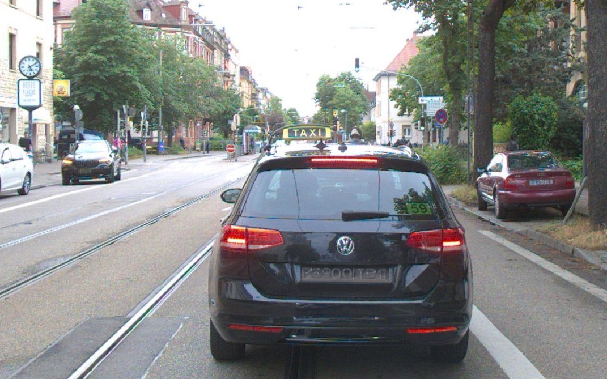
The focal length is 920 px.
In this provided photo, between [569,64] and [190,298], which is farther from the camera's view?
[569,64]

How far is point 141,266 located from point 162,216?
7730 millimetres

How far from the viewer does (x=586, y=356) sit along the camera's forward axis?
6938 mm

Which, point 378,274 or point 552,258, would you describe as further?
point 552,258

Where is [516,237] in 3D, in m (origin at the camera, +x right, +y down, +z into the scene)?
(3.70, 0.80, 15.79)

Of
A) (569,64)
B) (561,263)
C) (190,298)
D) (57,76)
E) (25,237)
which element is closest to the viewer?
(190,298)

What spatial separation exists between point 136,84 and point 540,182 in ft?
200

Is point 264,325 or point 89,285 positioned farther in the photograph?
point 89,285

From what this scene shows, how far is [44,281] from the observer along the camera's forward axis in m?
10.2

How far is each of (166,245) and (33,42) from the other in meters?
45.9

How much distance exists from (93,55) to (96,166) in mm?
40713

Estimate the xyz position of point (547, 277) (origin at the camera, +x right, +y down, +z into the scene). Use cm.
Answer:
(293, 101, 1092)

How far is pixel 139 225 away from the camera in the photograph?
16913 mm

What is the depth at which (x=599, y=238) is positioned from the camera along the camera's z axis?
13.4 meters

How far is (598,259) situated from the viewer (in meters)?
12.5

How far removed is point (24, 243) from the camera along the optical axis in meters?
14.1

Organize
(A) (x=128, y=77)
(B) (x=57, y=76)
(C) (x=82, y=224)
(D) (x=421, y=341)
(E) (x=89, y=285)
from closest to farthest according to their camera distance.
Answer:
(D) (x=421, y=341)
(E) (x=89, y=285)
(C) (x=82, y=224)
(B) (x=57, y=76)
(A) (x=128, y=77)

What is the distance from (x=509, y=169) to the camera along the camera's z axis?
778 inches

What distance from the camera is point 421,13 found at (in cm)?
3927

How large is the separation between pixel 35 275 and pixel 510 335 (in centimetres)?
569

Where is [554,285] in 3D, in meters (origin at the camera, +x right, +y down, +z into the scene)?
(2.85, 1.04, 10.33)

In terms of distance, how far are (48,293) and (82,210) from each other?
1199cm

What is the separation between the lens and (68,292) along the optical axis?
30.9 ft
